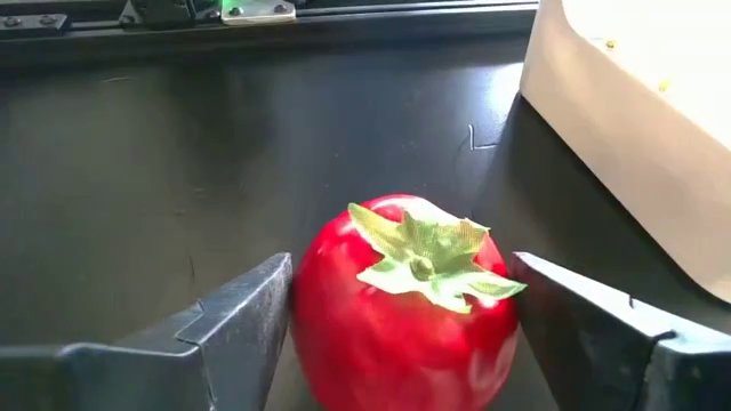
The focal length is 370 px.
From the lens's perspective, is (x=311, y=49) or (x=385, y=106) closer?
(x=385, y=106)

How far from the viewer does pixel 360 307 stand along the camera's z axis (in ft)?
0.273

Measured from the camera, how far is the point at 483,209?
0.543ft

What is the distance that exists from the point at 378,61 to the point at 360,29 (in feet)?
0.119

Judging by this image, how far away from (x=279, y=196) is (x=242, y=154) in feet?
0.111

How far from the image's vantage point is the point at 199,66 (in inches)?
8.89

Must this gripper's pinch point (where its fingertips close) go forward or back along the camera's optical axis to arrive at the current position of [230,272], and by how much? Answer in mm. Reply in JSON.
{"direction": "forward", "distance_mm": 35}

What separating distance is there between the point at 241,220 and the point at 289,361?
64mm

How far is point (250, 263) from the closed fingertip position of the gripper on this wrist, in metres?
0.070

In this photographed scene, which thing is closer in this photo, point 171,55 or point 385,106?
point 385,106

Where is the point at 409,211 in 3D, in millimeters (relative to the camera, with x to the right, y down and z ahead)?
(9, 1, 88)

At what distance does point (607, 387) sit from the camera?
0.069 meters

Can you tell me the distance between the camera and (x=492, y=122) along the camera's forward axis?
20.1 centimetres

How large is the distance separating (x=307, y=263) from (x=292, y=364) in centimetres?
4.8

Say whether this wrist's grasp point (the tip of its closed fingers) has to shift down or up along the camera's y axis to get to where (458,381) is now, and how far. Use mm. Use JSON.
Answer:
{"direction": "down", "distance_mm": 20}

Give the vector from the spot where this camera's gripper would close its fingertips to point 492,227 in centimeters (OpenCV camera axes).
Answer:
(4.1, -0.9, 5.1)

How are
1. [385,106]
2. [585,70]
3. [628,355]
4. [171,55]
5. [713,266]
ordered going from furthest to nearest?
[171,55]
[385,106]
[585,70]
[713,266]
[628,355]

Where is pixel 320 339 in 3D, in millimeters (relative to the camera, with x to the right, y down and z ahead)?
(-13, 32, 89)

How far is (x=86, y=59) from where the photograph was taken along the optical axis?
8.95 inches

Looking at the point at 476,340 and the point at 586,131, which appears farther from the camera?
the point at 586,131

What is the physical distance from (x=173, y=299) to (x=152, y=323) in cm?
1.0

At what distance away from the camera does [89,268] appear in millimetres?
143

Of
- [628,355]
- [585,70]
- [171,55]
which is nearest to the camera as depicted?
[628,355]

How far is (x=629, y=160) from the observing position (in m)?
0.164

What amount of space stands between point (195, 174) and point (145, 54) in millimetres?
117

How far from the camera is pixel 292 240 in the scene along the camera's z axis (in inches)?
6.05

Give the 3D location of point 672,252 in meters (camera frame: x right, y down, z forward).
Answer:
(0.126, 0.020, 0.155)
